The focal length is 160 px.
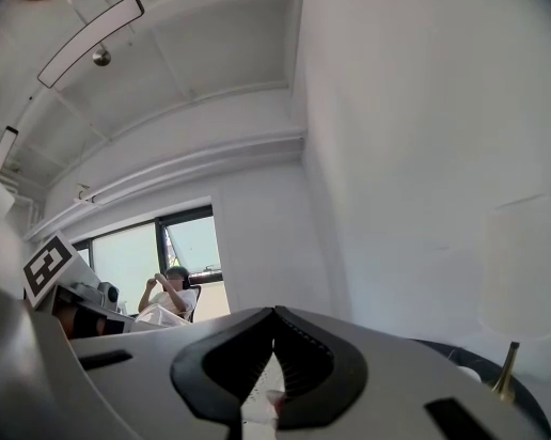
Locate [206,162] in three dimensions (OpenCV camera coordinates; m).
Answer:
(-0.647, -0.543, 1.427)

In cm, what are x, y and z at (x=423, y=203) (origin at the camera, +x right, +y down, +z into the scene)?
(43.7, -5.5, 37.8)

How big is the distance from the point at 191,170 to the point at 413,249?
5.827ft

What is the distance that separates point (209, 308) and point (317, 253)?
4.548ft

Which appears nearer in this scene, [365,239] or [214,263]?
[365,239]

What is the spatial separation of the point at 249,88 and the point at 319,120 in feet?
4.848

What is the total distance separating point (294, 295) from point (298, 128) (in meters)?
1.545

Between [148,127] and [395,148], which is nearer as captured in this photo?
[395,148]

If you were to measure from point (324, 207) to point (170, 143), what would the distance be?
1904 millimetres

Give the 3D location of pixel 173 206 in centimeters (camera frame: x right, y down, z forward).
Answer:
(-119.3, -16.7, 172.1)

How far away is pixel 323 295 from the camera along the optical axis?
4.959 feet

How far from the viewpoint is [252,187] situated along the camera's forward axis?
169.1 cm

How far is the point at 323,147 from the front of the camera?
1.050 meters

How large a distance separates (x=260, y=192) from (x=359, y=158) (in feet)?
3.765

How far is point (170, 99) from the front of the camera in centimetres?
174.0

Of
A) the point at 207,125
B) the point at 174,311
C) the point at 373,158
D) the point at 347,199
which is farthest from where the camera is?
the point at 207,125

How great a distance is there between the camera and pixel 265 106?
175.2 cm

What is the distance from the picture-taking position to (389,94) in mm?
387

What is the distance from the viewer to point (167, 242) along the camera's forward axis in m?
1.959

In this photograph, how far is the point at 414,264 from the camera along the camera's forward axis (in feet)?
1.425

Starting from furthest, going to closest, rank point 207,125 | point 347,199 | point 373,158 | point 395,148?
point 207,125 > point 347,199 > point 373,158 > point 395,148

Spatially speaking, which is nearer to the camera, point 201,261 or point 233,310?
point 233,310

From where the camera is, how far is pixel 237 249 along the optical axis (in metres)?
1.594
